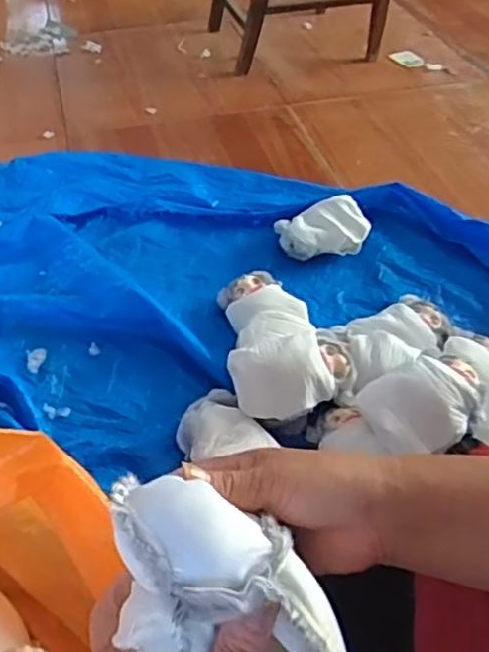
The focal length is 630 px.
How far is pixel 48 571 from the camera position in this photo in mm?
819

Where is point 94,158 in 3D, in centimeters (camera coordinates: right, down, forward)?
(-34.0, -38.2, 136.3)

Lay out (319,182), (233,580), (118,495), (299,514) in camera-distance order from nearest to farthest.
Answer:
(233,580), (118,495), (299,514), (319,182)

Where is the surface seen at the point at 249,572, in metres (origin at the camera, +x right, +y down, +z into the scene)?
(0.000, 0.112, 0.320)

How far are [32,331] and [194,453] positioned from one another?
0.369 m

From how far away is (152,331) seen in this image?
1094 mm

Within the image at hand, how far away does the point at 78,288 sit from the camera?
111.4 cm

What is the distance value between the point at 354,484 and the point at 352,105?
55.73 inches

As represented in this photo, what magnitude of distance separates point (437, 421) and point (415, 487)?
1.836 ft

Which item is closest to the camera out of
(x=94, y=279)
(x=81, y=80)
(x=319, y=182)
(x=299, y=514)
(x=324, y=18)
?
(x=299, y=514)

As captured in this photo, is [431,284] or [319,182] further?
[319,182]

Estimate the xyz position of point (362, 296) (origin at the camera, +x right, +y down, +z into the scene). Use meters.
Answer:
(0.212, -0.062, 1.204)

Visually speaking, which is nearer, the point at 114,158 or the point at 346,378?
the point at 346,378

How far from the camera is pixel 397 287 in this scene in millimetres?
1214

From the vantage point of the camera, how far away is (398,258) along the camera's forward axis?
1255 millimetres

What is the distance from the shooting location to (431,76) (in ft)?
5.664

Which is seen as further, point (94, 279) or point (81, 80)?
point (81, 80)

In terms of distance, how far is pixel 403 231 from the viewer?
1.284m

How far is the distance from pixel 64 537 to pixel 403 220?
0.875 metres

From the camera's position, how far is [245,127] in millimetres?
1556

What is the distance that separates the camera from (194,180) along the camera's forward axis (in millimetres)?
1346

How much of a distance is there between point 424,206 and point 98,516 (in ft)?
2.908

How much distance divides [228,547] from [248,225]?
3.304ft
